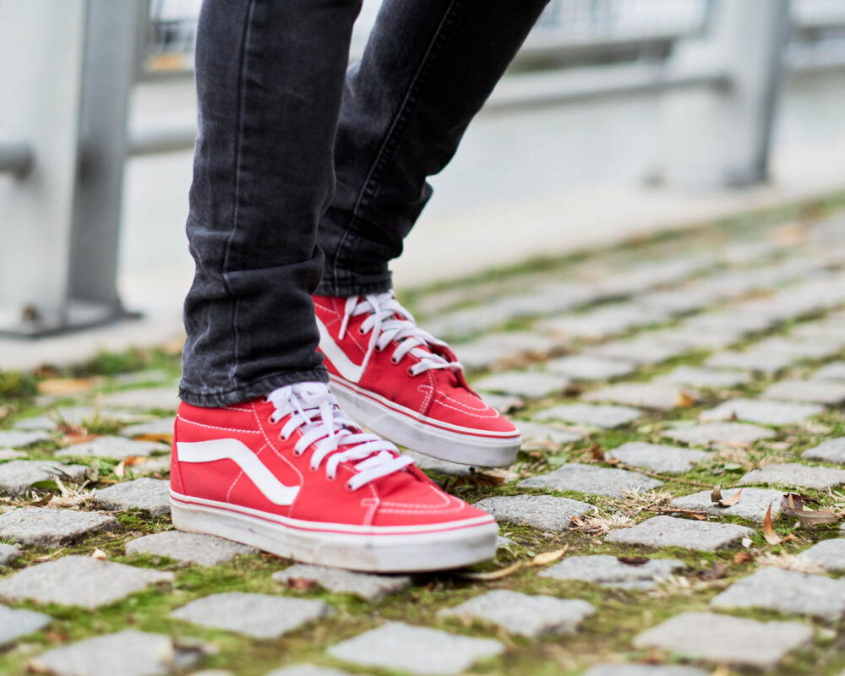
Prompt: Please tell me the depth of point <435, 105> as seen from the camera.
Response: about 1.71 m

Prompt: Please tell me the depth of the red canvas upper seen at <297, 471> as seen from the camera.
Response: about 1.48 m

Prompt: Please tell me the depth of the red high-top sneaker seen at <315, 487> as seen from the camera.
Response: about 1.47 m

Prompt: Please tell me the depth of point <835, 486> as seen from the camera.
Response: about 1.68 m

